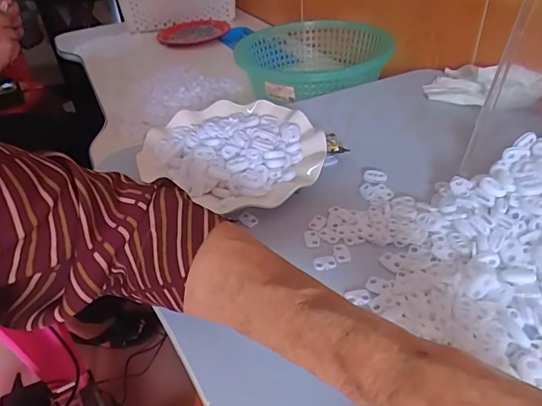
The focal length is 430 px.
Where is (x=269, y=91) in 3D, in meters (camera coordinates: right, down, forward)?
(-0.003, -0.163, 0.633)

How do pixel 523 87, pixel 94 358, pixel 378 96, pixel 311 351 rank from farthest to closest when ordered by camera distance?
pixel 94 358
pixel 378 96
pixel 523 87
pixel 311 351

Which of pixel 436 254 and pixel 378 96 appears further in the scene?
pixel 378 96

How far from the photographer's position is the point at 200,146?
0.442 metres

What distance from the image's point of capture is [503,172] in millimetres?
367

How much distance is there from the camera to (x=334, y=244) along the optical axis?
14.12 inches

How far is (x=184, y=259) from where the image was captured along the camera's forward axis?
0.255m

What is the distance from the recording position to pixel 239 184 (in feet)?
1.271

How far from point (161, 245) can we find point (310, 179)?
0.548ft

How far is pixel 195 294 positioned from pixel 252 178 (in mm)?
163

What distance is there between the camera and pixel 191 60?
0.926 meters

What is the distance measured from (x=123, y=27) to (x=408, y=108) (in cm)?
86.8

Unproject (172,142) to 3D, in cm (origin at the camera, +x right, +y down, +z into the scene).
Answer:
(-10.2, -6.3, 44.9)

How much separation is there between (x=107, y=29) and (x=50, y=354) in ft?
2.611

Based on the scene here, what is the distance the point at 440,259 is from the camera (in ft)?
1.092

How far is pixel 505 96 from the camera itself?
48.2 centimetres

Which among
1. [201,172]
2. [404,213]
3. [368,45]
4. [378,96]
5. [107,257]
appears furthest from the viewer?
[368,45]

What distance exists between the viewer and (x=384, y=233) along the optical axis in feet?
1.177

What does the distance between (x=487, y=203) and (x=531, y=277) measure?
70 millimetres

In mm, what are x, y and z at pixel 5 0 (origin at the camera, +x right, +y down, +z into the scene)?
(-496, -379, 809)

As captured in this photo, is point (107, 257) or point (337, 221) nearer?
point (107, 257)

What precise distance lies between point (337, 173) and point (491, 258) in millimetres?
170

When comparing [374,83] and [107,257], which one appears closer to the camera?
[107,257]
